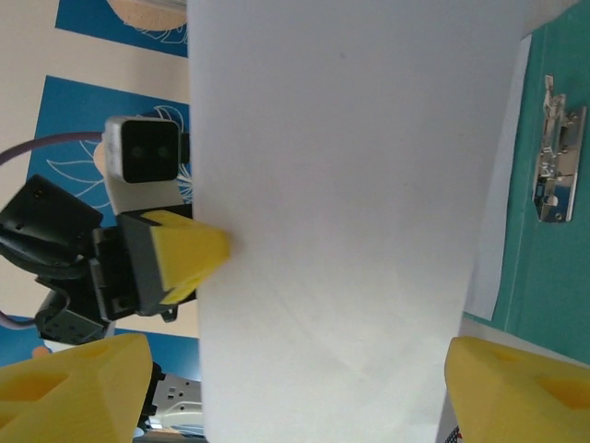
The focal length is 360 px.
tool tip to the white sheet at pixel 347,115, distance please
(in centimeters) 11.6 centimeters
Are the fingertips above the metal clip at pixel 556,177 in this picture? no
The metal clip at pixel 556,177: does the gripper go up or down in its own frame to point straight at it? down
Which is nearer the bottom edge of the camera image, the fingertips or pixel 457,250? the fingertips
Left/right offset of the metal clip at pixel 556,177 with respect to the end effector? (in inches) 8.9 inches to the right
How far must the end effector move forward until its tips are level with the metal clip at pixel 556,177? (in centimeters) 22.9 centimeters
